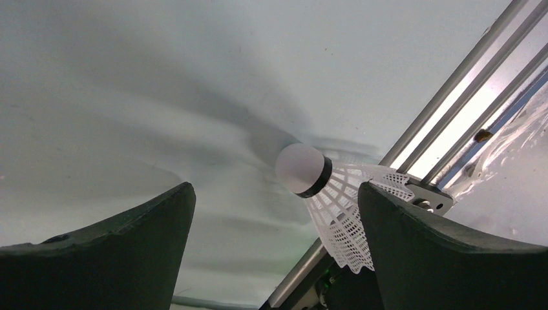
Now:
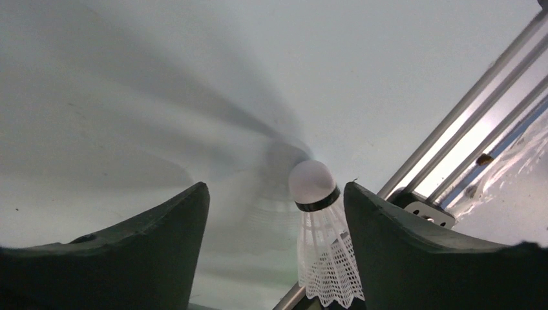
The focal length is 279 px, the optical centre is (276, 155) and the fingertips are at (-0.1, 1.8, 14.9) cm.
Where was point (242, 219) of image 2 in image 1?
[229, 212]
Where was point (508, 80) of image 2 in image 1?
[507, 47]
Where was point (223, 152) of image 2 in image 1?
[202, 147]
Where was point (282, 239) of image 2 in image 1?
[273, 228]
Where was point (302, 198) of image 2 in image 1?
[291, 186]
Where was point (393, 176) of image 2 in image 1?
[383, 159]
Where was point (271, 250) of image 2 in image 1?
[261, 241]
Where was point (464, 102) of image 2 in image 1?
[458, 74]
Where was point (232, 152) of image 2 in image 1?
[212, 146]
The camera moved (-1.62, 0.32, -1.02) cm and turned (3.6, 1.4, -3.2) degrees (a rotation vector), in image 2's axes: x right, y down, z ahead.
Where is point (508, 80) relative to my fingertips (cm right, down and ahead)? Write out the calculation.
Same point in image 1: (507, 47)
Lens distortion: small, but the point shifts too little to triangulate reliably
Depth by eye ≈ 17.5 cm
Right of the camera ≈ 14.8 cm
Down from the camera ≈ -4.8 cm
From the fingertips = (right, down, depth) - fingertips = (14.8, -4.8, 17.5) - (-0.1, 1.8, 14.9) = (14.9, -6.6, 2.6) cm
Between the fingers? no
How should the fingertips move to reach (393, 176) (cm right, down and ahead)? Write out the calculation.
Same point in image 1: (383, 159)
Lens distortion: small
Without the rotation = (383, 159) rotated by (-3.6, -1.4, 3.2) degrees = (375, 182)
Disparity in x = 375 - 393 = -18 px
Pixels from centre = 375 - 276 = 99 px
Depth = (focal length × move right - pixels from centre × move ahead) / disparity = (279 × (-1.62) - 99 × (-1.02)) / (-18) = (-451.98 - (-100.98)) / (-18) = -351 / (-18) = 19.5 cm
Right of the camera = (x - centre x) × depth / focal length = (393 - 276) × 19.5 / 279 = 8.2 cm
Down from the camera = (y - centre y) × depth / focal length = (176 - 155) × 19.5 / 279 = 1.5 cm
From the fingertips = (right, down, depth) - fingertips = (8.2, 1.5, 19.5) - (-0.1, 1.8, 14.9) = (8.3, -0.3, 4.6) cm
Between the fingers? no
